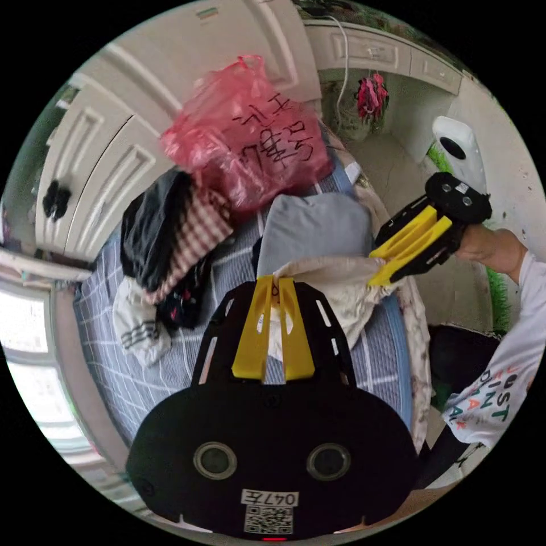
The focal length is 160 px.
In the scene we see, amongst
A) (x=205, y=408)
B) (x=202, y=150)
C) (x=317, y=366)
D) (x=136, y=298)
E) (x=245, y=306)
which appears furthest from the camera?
(x=136, y=298)

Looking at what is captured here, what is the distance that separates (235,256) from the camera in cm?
37.1

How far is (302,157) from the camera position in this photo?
0.29 meters

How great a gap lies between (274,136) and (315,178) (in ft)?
0.46

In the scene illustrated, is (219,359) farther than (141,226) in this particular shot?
No

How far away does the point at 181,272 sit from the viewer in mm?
332

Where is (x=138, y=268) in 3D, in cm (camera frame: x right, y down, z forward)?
(-34.7, -2.5, 31.7)

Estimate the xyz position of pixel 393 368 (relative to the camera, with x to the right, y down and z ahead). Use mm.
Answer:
(266, 202, 263)

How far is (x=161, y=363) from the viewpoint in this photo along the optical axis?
42.7 cm

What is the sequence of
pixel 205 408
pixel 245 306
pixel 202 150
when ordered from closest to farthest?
1. pixel 205 408
2. pixel 245 306
3. pixel 202 150

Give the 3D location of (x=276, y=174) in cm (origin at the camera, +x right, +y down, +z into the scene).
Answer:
(0.2, -22.4, 30.5)

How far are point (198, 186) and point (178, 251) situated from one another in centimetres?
15.6

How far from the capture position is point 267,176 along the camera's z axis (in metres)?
0.30

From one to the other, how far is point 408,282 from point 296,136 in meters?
0.40

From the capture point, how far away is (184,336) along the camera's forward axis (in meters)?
0.41

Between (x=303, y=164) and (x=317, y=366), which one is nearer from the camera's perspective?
(x=317, y=366)

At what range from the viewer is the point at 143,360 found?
17.26 inches

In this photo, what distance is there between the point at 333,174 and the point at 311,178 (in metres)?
0.06

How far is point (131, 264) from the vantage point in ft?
1.06

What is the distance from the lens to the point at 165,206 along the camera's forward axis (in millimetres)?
264

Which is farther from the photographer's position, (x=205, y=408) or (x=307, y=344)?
(x=307, y=344)

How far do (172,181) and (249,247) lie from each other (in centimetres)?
23.2

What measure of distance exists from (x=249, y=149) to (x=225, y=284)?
30.8 cm
